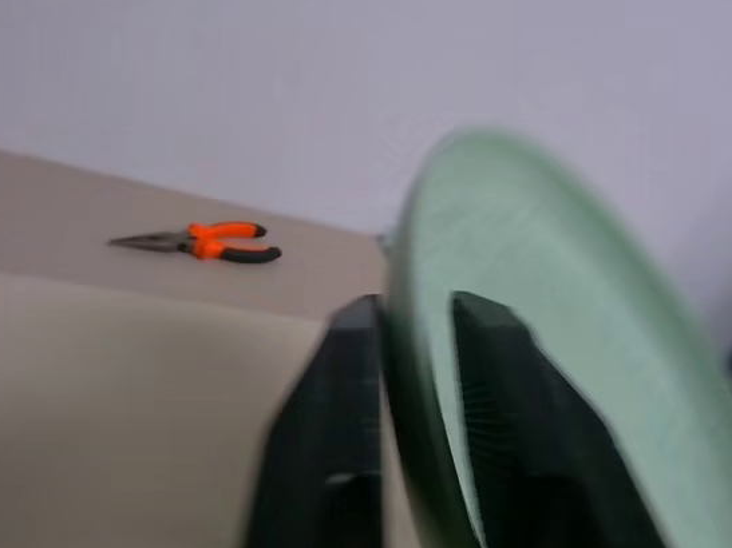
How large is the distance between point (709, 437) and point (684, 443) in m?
0.01

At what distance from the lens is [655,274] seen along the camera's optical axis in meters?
0.22

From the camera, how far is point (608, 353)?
20.0 cm

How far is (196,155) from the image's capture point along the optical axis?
0.55 meters

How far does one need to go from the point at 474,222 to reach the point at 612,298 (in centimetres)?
9.2

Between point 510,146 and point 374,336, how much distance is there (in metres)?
0.13

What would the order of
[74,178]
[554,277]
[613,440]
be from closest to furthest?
[613,440] → [554,277] → [74,178]

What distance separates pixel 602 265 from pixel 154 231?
1.316 feet

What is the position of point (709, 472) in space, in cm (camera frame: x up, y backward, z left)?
(-7.4, -19.6, -12.9)

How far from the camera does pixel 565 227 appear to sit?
0.21 meters

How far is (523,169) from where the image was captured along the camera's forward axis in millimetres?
187

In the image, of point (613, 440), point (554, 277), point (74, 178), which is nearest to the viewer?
point (613, 440)

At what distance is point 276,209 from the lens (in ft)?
2.00

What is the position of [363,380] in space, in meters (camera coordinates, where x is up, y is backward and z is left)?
(-0.014, -0.069, 0.000)

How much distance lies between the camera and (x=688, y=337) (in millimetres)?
220

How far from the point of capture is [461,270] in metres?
0.15

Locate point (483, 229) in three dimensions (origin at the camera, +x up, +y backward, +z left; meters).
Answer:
(0.014, -0.161, -0.036)

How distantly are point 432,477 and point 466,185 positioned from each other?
0.10 metres

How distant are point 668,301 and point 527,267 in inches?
3.30

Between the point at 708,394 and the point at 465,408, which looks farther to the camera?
the point at 708,394

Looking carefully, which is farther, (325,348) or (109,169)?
(109,169)

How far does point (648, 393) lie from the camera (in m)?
0.20

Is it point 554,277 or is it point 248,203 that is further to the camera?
point 248,203
